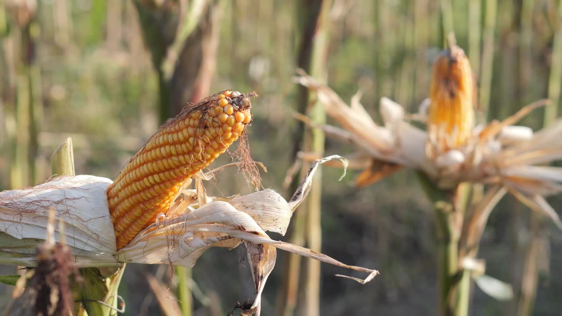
How far is the second corn cob at (174,160) from the point at (259,217)? Measure in cm.
7.3
What depth would a depth sensor at the camera report for the point at (163,163)? Measure in cm.
51.4
whats closer to the camera the point at (191,8) or the point at (259,217)
point at (259,217)
How far is the second corn cob at (174,160) from where the picture was taken? Measure in cm.
51.0
